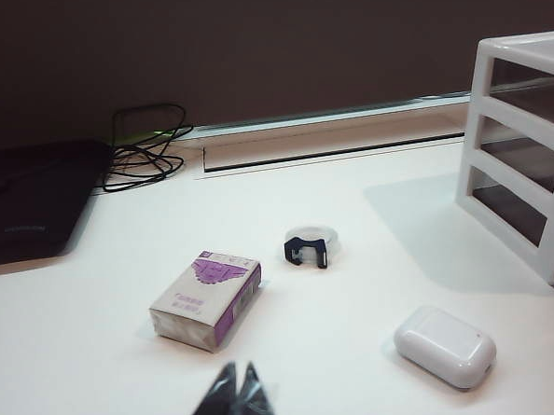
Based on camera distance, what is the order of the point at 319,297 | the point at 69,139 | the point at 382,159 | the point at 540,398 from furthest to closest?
1. the point at 69,139
2. the point at 382,159
3. the point at 319,297
4. the point at 540,398

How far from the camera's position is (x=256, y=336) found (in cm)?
30.3

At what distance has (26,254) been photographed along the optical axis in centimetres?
40.5

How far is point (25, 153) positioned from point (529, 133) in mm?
605

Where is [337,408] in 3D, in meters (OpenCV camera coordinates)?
(0.035, 0.118, 0.248)

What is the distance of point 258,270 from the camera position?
336 millimetres

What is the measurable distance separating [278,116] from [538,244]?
1.394 feet

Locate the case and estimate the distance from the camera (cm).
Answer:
(445, 347), 25.3 cm

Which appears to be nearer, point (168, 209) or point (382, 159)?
point (168, 209)

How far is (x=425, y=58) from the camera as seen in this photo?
0.65m

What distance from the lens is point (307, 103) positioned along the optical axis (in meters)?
0.66

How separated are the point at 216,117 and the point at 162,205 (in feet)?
0.69

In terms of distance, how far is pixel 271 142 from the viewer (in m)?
0.64

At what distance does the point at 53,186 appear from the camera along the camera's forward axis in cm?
49.5

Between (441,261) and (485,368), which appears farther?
(441,261)

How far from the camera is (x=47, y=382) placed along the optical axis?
0.931ft

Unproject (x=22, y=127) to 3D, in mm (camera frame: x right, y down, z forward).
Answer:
(-359, -113, 606)

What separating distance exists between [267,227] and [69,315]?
19.2 centimetres
